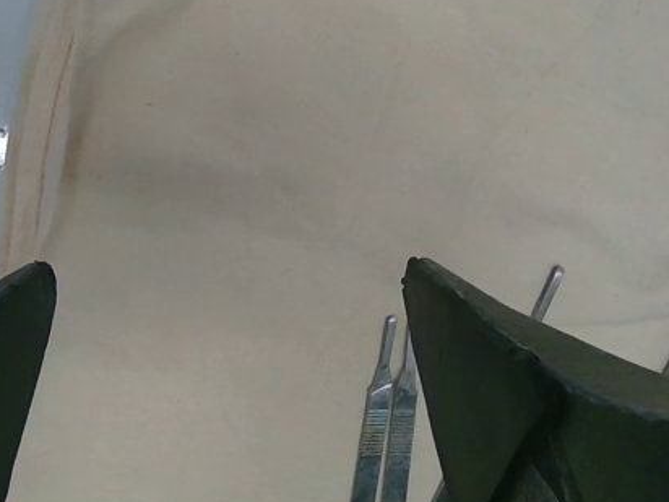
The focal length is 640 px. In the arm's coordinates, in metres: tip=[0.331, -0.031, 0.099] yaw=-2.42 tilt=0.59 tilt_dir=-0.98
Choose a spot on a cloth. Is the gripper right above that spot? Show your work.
Cloth: at (369, 20)
Spot straight below the gripper: (220, 173)
Offset right in the image ≈ 0.052 m
Offset up in the image ≈ 0.054 m
Image right, in the arm's axes = (cos(yaw), sin(yaw)) = (cos(-2.42), sin(-2.42)) = (-0.751, -0.661)
Image up, in the arm's axes = (-sin(yaw), cos(yaw)) = (0.661, -0.751)
Move = offset right × image right + offset up × image up = 0.052 × (-0.751, -0.661) + 0.054 × (0.661, -0.751) = (-0.003, -0.075) m
Target = tip + move = (0.331, -0.031) + (-0.003, -0.075) = (0.328, -0.106) m
Length of the move = √((-0.003)² + (-0.075)²) = 0.075 m
Lined up (within 0.02 m)? 0.075 ≥ 0.02, so no
